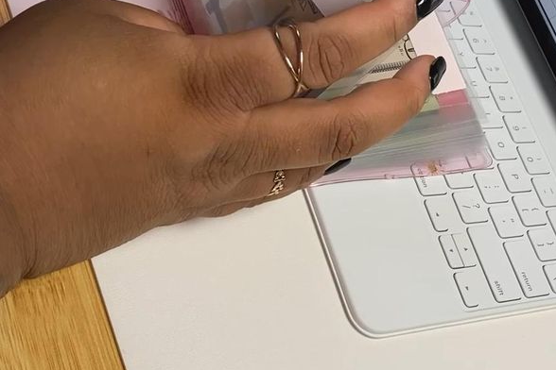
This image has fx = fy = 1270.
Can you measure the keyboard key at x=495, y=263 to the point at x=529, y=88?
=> 0.125 m
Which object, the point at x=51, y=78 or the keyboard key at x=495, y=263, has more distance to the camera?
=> The keyboard key at x=495, y=263
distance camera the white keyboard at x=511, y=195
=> 0.683 m
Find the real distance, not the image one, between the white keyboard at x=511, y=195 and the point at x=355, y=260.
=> 0.107 m
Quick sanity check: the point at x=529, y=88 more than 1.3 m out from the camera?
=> Nope
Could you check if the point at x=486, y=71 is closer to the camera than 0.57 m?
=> Nope
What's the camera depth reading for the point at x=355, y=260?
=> 0.621 m
